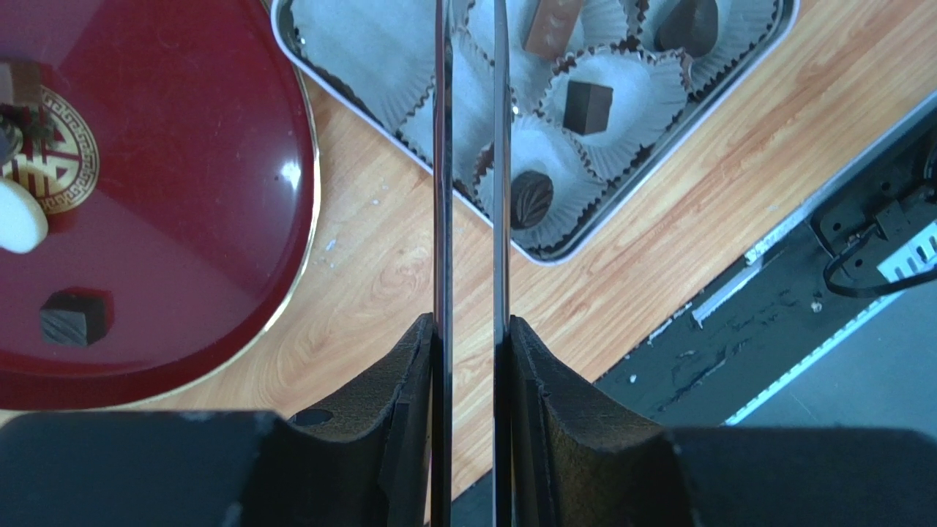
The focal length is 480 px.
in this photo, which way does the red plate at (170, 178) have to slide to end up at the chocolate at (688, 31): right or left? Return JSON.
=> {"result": "right"}
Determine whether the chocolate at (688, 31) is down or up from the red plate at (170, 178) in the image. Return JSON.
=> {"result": "up"}
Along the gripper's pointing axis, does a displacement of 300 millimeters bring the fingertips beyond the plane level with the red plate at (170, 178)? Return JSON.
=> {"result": true}
